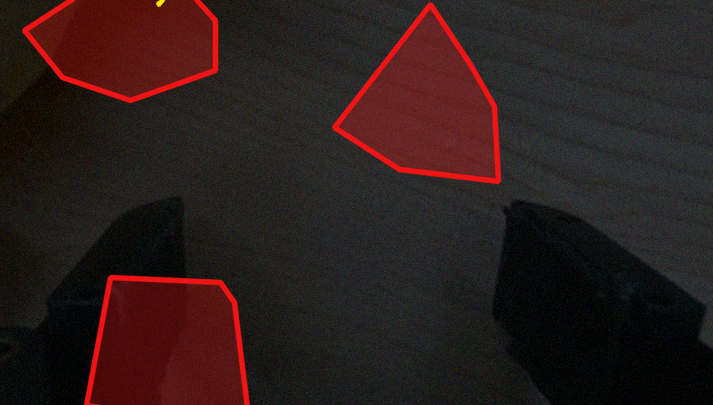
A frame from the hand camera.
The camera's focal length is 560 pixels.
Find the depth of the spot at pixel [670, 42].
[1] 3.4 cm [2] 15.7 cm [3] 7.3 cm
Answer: [2] 15.7 cm
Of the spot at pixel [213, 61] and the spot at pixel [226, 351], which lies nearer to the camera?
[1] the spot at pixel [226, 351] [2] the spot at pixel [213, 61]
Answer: [1] the spot at pixel [226, 351]
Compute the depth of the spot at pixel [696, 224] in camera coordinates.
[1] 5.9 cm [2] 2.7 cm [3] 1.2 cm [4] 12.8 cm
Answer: [4] 12.8 cm
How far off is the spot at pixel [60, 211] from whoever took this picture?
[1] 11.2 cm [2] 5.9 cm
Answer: [1] 11.2 cm
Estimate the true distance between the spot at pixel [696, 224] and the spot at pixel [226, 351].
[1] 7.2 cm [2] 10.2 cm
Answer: [2] 10.2 cm
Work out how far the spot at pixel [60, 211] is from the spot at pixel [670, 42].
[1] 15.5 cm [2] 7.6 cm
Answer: [1] 15.5 cm
